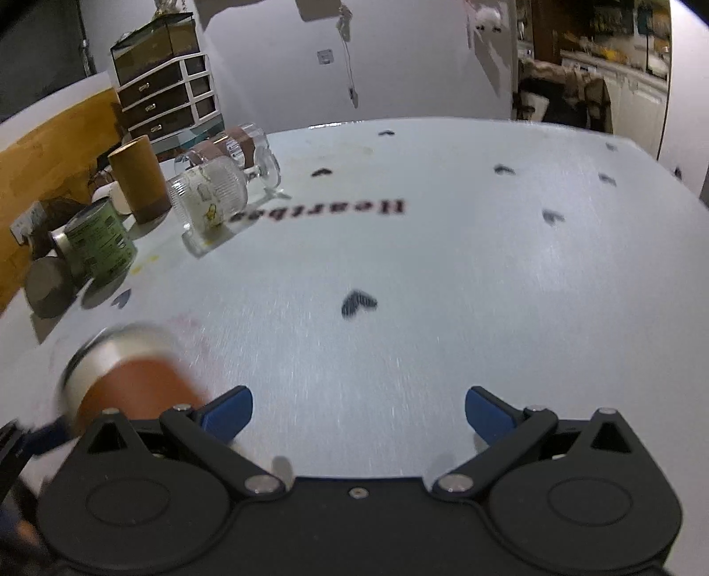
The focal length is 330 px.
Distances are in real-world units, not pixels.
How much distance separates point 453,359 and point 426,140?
1.250 ft

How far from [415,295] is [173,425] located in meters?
0.181

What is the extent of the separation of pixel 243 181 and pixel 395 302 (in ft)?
0.736

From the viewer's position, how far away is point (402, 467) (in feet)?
0.483

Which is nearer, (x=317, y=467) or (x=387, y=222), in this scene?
(x=317, y=467)

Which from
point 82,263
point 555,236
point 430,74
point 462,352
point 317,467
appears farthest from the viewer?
point 430,74

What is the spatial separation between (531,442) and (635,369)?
0.161m

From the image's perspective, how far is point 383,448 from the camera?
0.156 m

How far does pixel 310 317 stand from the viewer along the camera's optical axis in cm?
22.5

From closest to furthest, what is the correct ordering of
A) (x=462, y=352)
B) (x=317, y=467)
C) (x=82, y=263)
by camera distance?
(x=317, y=467), (x=462, y=352), (x=82, y=263)

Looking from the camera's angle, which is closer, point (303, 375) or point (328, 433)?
point (328, 433)

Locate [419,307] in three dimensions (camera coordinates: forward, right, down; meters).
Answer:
(0.218, 0.038, 0.000)

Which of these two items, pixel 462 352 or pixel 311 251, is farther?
pixel 311 251

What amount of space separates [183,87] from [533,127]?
1.075m

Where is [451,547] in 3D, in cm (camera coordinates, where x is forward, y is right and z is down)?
(4.0, 1.4, 3.7)

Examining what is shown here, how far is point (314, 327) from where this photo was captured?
0.717 feet

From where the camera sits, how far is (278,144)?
0.524 meters

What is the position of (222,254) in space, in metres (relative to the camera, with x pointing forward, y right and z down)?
(0.298, -0.136, -0.052)

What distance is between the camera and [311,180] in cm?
38.6

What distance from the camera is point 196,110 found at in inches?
35.80

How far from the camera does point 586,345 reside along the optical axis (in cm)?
17.5

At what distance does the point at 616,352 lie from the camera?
167 millimetres

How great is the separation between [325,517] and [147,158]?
48.7 centimetres
